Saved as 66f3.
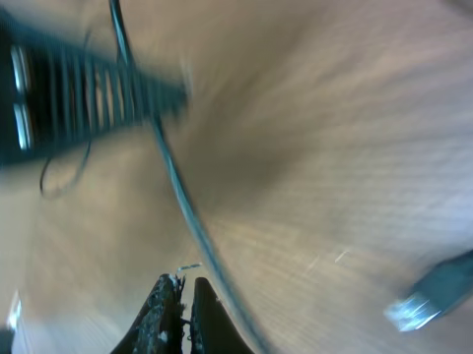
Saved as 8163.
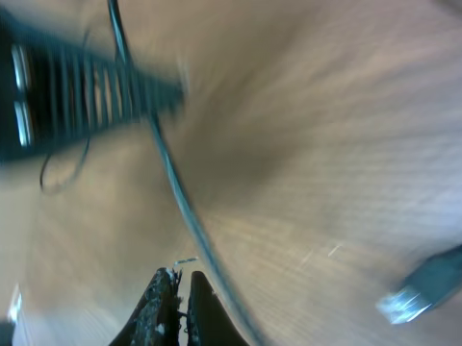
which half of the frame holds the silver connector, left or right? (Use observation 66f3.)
Right.

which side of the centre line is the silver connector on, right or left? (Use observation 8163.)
Right.

